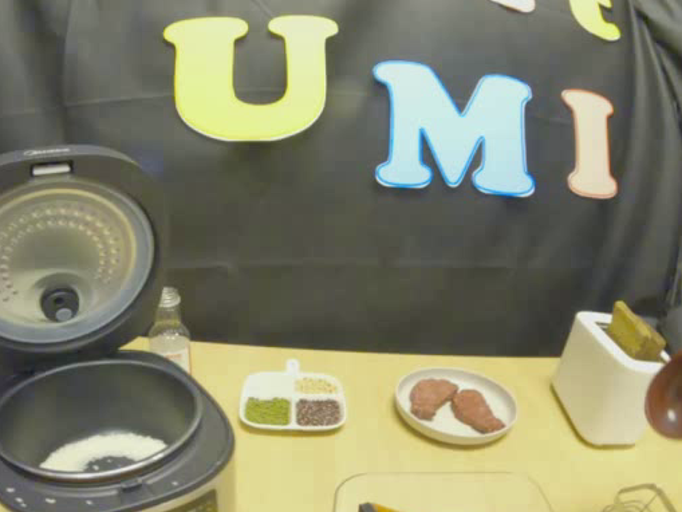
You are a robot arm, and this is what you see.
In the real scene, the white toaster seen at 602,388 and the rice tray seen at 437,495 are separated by 36.6 centimeters, point to point.
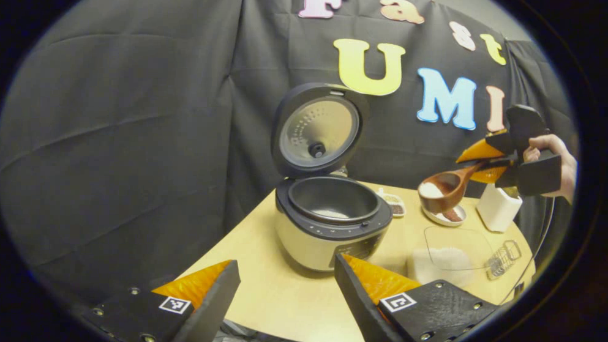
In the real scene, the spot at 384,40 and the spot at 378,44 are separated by 4.6 centimeters, point to point.
